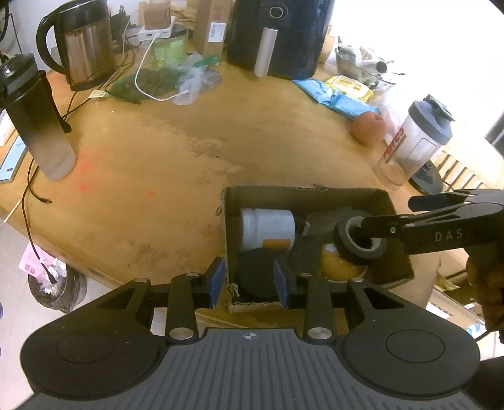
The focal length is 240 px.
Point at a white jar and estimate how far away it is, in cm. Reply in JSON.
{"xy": [268, 225], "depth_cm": 26.3}
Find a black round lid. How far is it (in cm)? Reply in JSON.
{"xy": [257, 274], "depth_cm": 24.2}
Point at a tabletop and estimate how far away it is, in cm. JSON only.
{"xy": [252, 132], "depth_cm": 42.1}
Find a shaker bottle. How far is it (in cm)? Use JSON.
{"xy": [415, 142], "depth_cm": 30.9}
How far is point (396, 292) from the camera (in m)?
0.300
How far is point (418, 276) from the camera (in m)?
0.319
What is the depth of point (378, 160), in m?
0.447
